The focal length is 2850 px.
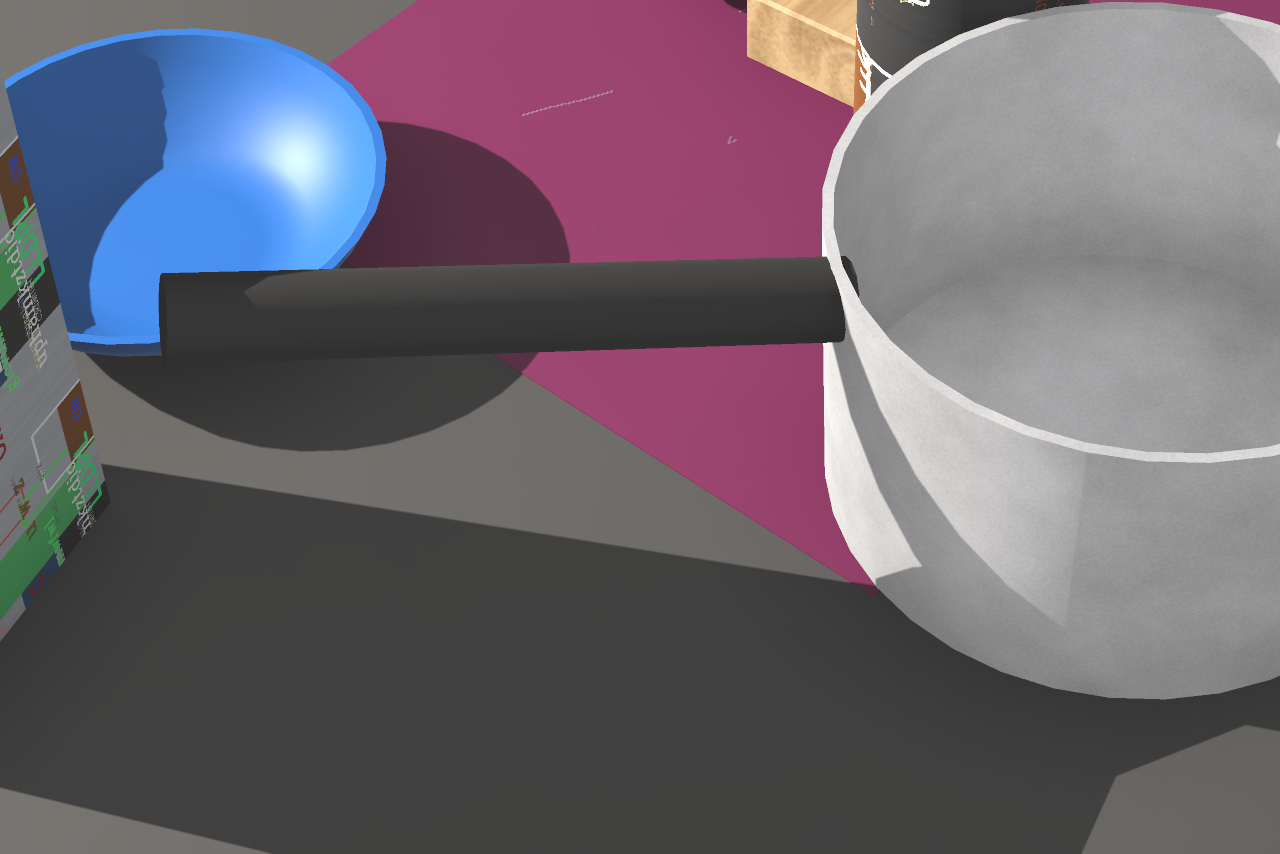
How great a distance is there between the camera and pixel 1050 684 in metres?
0.743

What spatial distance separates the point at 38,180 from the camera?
0.871 metres

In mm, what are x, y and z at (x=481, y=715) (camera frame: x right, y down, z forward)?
(-41, 75, 743)

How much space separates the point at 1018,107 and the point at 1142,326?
0.076m

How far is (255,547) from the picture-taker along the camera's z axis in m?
0.784

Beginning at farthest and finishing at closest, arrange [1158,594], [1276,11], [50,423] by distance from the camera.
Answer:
[1276,11] → [50,423] → [1158,594]

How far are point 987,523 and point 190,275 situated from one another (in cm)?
20.4

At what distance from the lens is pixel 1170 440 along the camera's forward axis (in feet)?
2.609

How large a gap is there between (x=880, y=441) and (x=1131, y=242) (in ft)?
0.515

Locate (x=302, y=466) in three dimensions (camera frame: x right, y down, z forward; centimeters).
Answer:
(-9.5, 1.1, 80.4)

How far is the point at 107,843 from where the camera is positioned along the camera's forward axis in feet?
2.361

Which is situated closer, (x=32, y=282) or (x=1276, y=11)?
(x=32, y=282)

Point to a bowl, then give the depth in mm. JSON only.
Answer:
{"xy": [188, 169], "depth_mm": 883}

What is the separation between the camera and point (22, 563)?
762 mm

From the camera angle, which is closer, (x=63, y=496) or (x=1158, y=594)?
(x=1158, y=594)

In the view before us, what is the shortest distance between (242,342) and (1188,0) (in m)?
0.391

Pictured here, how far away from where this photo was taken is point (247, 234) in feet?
2.830

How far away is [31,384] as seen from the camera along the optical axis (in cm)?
73.7
